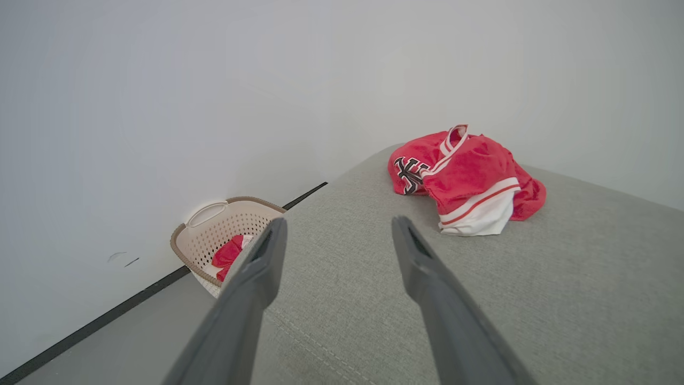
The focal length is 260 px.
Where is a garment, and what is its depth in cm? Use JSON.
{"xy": [464, 178], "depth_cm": 30.5}
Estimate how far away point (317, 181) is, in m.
1.08
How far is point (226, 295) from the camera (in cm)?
7.0
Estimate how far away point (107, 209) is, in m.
0.58
